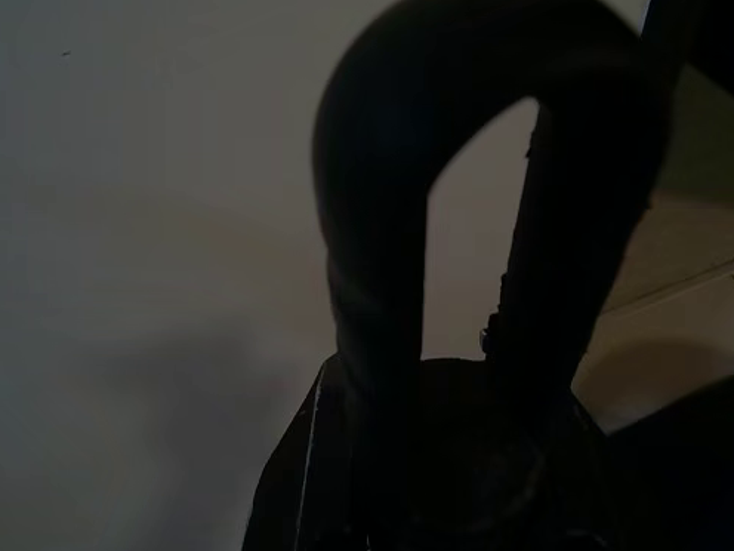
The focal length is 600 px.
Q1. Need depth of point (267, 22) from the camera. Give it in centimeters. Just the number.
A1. 24.6

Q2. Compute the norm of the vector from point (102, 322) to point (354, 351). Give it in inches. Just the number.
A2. 12.2

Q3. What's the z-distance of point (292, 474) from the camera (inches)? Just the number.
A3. 2.8

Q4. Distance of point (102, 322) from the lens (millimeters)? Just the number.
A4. 335

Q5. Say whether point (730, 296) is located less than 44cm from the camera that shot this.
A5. no

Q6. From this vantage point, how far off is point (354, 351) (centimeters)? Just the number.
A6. 6.2

